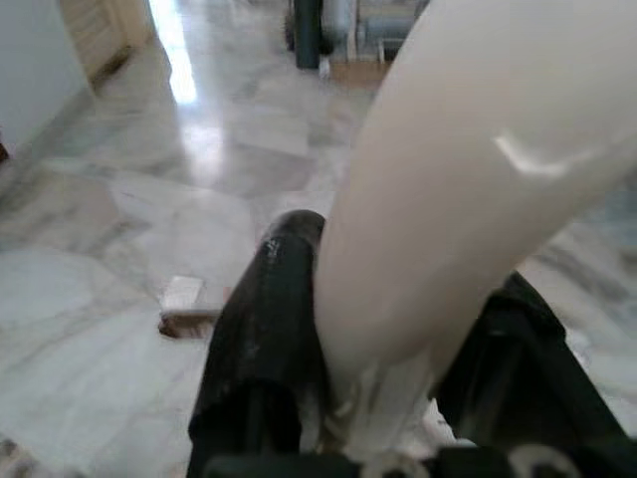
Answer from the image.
which is nearer, the dustpan handle at pixel (468,189) or the surface at (84,277)

dustpan handle at pixel (468,189)

So how far away from us is the surface at (84,384) in this picture in m? Digits only.

0.829

what depth is the surface at (600,88) at
Give it in m. Digits only.

0.055

What's the camera depth reading for the surface at (113,459) in m? Digits only.

0.751

Guess how far the surface at (438,94) is from the lens. Give it in m. Digits only.

0.065

Which of the surface at (178,367) and the surface at (592,452) is at the greater distance from the camera?

surface at (178,367)

What's the distance between the surface at (438,94) and the dustpan handle at pixel (468,189) in m? Digits only.

0.016

